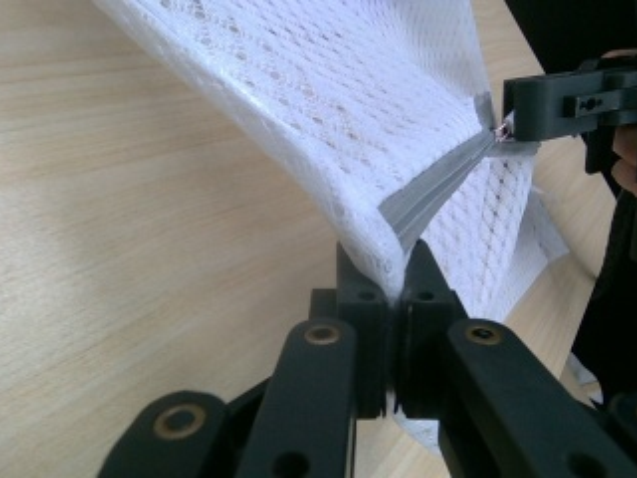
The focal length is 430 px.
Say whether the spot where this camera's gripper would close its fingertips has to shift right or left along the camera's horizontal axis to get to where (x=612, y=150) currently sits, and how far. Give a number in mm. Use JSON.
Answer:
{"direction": "right", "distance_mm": 141}

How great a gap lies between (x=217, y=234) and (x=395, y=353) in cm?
7.9

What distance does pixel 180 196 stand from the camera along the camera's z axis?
140 mm

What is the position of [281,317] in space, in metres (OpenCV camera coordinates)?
(-0.012, 0.027, 0.149)

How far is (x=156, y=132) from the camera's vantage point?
142 millimetres

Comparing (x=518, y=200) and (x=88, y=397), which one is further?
(x=518, y=200)

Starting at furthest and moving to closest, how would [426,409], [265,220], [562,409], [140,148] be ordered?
1. [265,220]
2. [140,148]
3. [426,409]
4. [562,409]

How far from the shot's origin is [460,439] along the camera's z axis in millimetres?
68

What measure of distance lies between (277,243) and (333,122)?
5.7 centimetres

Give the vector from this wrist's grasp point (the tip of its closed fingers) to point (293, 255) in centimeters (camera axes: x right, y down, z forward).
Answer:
(-2.3, -0.1, 4.8)

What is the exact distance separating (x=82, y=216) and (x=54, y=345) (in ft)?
0.11

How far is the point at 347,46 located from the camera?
0.671 ft

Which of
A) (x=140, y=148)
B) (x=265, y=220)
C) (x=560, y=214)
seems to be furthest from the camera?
(x=560, y=214)

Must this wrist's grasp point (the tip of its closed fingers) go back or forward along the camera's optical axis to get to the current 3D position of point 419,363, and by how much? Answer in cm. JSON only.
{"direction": "back", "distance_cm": 3.5}

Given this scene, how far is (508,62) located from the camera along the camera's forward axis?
408 millimetres

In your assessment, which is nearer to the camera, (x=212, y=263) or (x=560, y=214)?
(x=212, y=263)

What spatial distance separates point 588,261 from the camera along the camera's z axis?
0.37m

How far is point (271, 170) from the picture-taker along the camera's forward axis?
168 millimetres

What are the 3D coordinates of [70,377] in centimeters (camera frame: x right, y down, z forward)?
(-5.9, 3.3, 10.5)

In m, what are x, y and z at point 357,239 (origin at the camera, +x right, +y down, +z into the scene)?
(0.009, 0.000, 0.094)

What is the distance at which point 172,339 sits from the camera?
4.86 inches

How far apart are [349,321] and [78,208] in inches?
3.33

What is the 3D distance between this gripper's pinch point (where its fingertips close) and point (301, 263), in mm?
53

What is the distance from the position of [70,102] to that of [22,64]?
0.01 metres

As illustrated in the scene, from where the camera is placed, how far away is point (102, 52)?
13.9 cm

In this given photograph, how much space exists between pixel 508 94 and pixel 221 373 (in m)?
0.15

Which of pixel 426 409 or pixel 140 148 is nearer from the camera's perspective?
pixel 426 409
